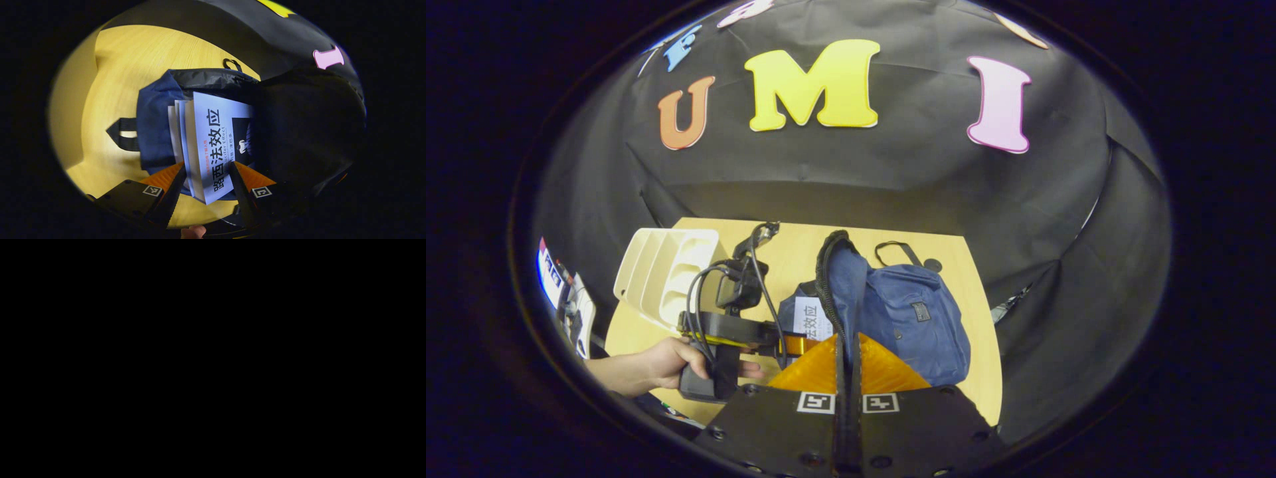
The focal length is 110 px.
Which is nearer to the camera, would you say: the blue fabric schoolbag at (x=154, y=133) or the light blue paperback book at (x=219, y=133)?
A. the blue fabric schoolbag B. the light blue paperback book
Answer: B
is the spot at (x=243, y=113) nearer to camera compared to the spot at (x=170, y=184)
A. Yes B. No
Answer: B
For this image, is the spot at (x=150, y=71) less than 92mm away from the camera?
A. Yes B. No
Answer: B
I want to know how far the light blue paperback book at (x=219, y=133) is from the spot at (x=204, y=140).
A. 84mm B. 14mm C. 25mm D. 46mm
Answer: C
